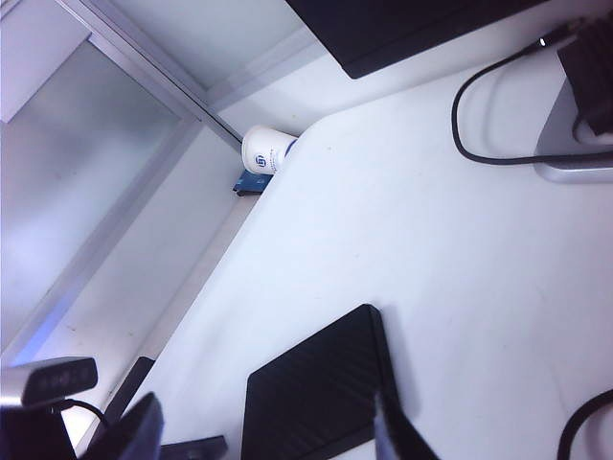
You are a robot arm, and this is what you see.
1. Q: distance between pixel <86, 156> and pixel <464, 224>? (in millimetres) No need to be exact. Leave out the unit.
572
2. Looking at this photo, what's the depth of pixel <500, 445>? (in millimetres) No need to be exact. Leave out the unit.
192
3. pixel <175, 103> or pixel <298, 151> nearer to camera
pixel <298, 151>
